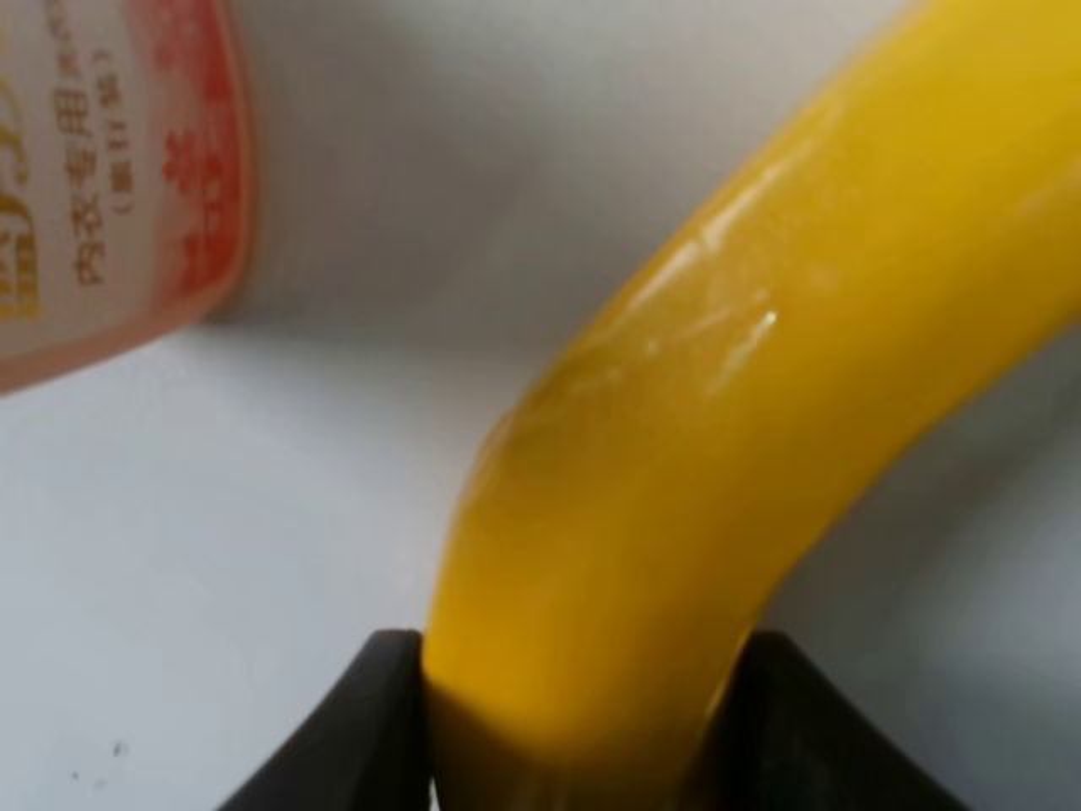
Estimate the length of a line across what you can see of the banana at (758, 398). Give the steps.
Actual size ≈ 2.9 cm
Edge pixels: (623, 287), (866, 487)
Size in the image = sqrt((866 - 623)^2 + (487 - 287)^2) = 315 px
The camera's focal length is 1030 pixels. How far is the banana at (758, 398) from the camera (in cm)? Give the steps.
Distance from the camera = focal length * actual size / size in the image = 1030 * 2.9 / 315 = 9.5 cm
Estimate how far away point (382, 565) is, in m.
0.141
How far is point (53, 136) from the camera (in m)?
0.092
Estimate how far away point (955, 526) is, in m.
0.121
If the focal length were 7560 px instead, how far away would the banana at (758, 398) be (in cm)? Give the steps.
Distance from the camera = focal length * actual size / size in the image = 7560 * 2.9 / 315 = 69.6 cm
